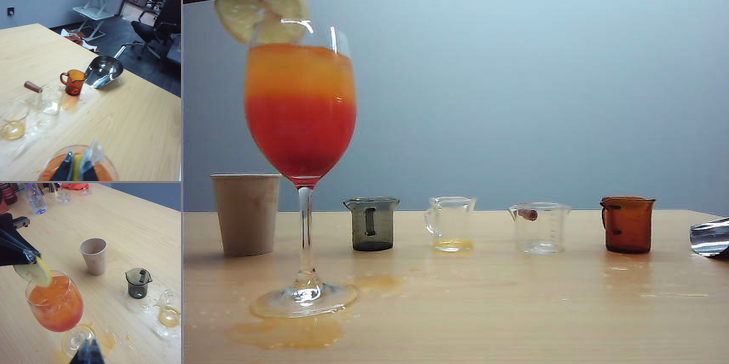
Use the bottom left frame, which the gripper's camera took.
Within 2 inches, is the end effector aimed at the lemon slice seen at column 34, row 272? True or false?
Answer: false
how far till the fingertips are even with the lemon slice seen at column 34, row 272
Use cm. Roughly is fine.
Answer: around 15 centimetres
